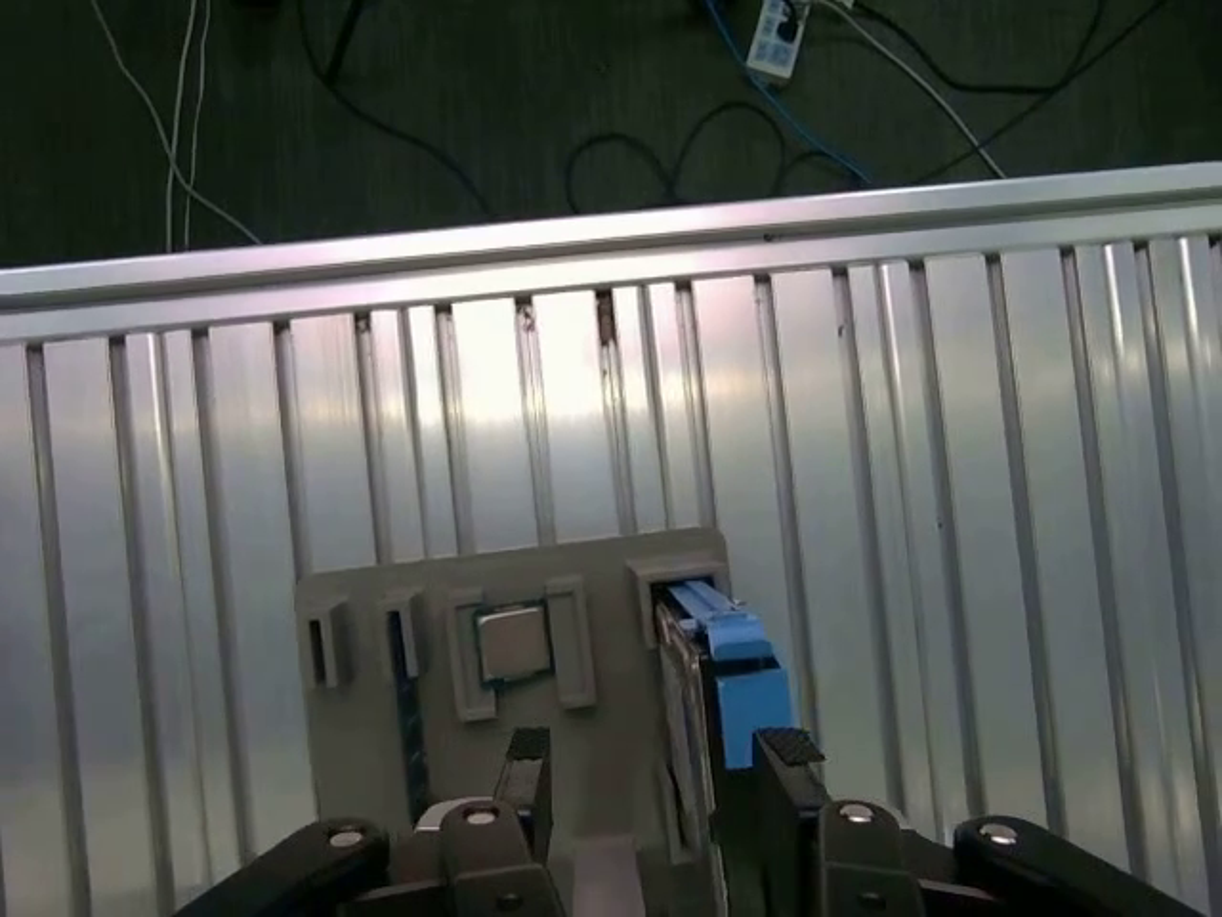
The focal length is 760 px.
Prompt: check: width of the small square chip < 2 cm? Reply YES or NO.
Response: NO.

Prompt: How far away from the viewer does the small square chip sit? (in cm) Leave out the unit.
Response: 35.4

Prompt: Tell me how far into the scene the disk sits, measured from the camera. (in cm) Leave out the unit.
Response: 21.2

